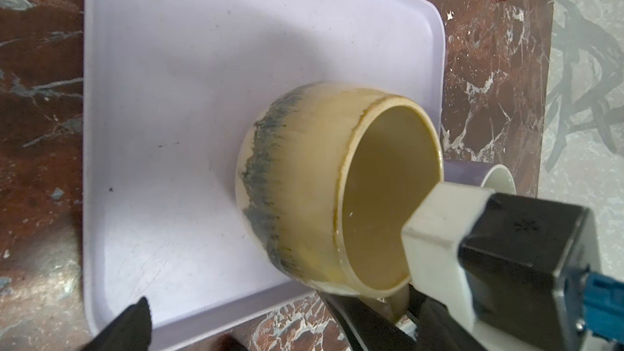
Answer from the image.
**Question:** What's the distance from the claw tips to the cream-yellow cup at [339, 158]?
[1] 195 mm
[2] 131 mm
[3] 59 mm
[4] 87 mm
**Answer:** [3] 59 mm

**Question:** The tray at [226, 11], left or right of the fingertips, and how much?
[1] right 30 mm
[2] left 30 mm
**Answer:** [2] left 30 mm

**Question:** How much further along its pointing direction must the tool tip go to reach the level of the tray at [226, 11]?
[1] 67 mm
[2] 47 mm
[3] 94 mm
[4] 133 mm
**Answer:** [4] 133 mm

**Question:** My hand camera: how far up or down to the tray at [226, 11] from my aim?
[1] down 68 mm
[2] up 68 mm
**Answer:** [2] up 68 mm

